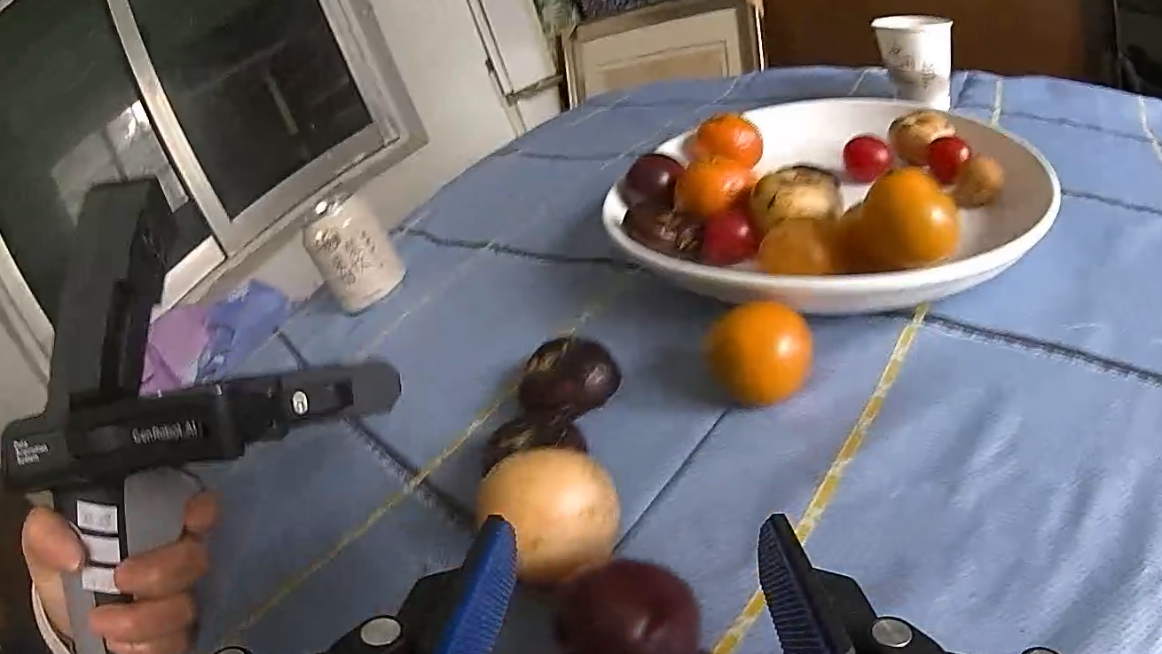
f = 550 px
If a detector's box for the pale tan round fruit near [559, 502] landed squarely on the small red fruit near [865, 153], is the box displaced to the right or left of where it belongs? right
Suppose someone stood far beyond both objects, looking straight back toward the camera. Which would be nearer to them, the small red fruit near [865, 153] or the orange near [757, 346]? the small red fruit
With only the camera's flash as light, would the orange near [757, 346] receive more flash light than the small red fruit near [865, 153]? yes
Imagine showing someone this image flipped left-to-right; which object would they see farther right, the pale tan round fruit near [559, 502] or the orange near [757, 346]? the pale tan round fruit
